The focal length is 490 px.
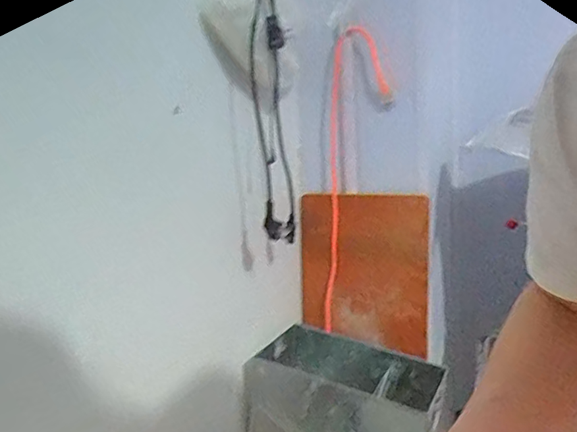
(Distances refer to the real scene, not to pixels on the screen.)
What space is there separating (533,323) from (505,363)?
4.7cm

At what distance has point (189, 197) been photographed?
750 mm

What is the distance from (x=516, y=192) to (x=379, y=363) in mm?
776

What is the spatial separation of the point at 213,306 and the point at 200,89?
381mm

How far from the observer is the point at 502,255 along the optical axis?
1.465 m

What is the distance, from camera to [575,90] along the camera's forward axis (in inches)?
11.00

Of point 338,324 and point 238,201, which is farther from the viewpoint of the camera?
point 338,324

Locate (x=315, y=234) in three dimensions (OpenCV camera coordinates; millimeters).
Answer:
(67, 46, 1237)

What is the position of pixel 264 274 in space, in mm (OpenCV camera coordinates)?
(-51, 124, 1043)

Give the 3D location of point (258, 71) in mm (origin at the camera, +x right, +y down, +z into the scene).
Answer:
(-53, -254, 858)

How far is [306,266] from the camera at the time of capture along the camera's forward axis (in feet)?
4.028

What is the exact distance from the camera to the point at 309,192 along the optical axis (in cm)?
121.1

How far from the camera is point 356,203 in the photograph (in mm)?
1170

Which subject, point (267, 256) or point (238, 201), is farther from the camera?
point (267, 256)

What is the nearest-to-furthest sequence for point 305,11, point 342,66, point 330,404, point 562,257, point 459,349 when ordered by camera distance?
point 562,257
point 330,404
point 305,11
point 342,66
point 459,349

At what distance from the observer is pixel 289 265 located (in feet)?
3.777

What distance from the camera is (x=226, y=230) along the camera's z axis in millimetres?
897

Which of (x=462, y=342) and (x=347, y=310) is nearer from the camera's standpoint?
(x=347, y=310)

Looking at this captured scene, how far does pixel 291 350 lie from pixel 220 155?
0.442 m

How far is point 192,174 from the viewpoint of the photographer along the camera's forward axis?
0.743 metres

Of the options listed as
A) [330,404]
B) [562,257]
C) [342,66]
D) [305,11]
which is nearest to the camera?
[562,257]

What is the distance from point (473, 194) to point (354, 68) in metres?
0.576

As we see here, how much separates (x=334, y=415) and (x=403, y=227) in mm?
482
